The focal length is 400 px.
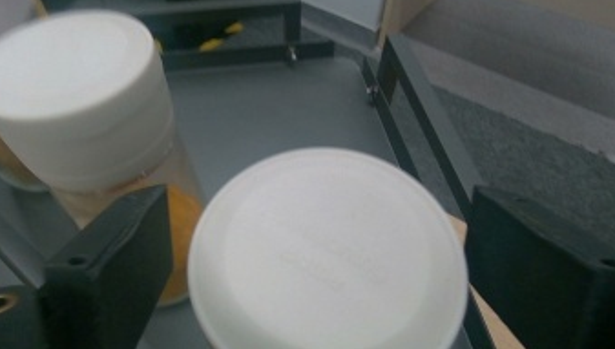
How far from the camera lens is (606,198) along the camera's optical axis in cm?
129.5

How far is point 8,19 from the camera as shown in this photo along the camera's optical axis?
0.17 m

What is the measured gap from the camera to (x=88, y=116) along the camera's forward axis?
10.4 centimetres

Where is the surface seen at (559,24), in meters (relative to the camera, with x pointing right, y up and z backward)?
(1.165, 0.695, -1.927)

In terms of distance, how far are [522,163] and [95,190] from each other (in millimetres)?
1483

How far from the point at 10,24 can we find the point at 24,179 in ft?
0.35

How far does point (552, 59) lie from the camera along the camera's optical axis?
175.9cm

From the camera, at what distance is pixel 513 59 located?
1.75 metres

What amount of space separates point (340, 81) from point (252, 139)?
10.7cm

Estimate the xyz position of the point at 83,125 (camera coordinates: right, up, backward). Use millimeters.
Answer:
(-61, 14, -105)

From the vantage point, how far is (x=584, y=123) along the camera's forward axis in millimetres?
1516

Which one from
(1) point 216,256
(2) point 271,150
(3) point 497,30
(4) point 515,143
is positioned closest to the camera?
(1) point 216,256

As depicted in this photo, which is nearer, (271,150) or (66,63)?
(66,63)

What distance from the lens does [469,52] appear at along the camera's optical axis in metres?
1.78

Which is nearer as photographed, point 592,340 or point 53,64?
point 592,340

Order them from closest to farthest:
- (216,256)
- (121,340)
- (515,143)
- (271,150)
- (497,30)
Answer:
(121,340) → (216,256) → (271,150) → (515,143) → (497,30)

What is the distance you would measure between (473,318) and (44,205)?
0.29 metres

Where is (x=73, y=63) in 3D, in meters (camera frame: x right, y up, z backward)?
(-0.068, 0.032, -0.111)

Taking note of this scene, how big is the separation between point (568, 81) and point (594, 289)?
1.93 metres

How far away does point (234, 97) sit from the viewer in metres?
0.36

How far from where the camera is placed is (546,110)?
155.5 cm

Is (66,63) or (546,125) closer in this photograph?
(66,63)

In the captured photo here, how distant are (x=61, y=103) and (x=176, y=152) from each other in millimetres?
47
